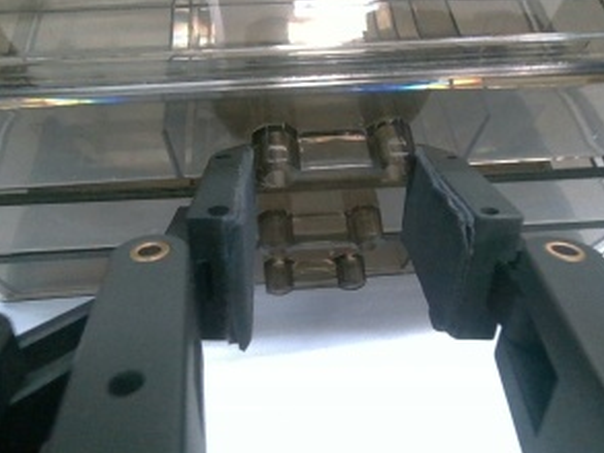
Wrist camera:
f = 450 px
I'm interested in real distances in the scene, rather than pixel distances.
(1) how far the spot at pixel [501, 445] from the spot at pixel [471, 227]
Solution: 108mm
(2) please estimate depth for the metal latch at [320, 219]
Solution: 123mm
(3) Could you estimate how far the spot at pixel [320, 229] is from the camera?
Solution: 123mm
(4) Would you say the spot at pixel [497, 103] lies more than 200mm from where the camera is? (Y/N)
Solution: N
